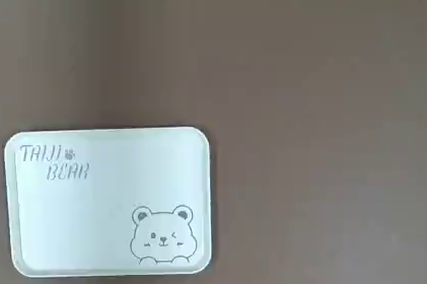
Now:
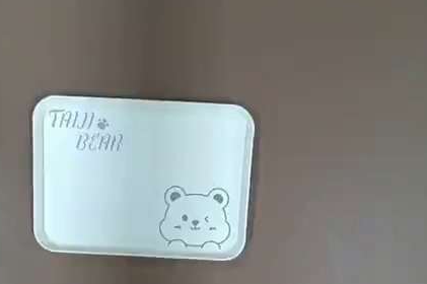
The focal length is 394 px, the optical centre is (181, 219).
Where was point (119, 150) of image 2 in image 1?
[86, 178]
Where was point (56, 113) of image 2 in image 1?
[26, 148]
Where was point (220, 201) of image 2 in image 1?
[185, 217]
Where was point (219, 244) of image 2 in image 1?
[188, 258]
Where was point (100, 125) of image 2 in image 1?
[68, 156]
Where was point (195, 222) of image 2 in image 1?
[163, 239]
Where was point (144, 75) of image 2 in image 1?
[104, 107]
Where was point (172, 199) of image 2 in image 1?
[140, 218]
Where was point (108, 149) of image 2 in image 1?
[76, 177]
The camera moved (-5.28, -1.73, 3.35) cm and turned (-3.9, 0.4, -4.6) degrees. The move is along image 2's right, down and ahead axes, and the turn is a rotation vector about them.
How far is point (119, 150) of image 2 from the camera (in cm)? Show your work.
In image 1: (86, 178)
Lens distortion: small
Without the rotation = (86, 178) rotated by (3.9, -0.4, 4.6) degrees = (87, 143)
Disparity in x = 87 - 119 = -32 px
Pixels from centre = 87 - 181 = -94 px
Depth = (focal length * move right - pixels from centre * move ahead) / disparity = (394 * (-5.28) - (-94) * 3.35) / (-32) = (-2080.32 - (-314.9)) / (-32) = -1765.42 / (-32) = 55.2 cm
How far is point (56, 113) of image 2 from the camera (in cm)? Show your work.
In image 1: (26, 148)
Lens distortion: small
Without the rotation = (26, 148) rotated by (3.9, -0.4, 4.6) degrees = (28, 107)
Disparity in x = 28 - 56 = -28 px
Pixels from centre = 28 - 181 = -153 px
Depth = (focal length * move right - pixels from centre * move ahead) / disparity = (394 * (-5.28) - (-153) * 3.35) / (-28) = (-2080.32 - (-512.55)) / (-28) = -1567.77 / (-28) = 56.0 cm
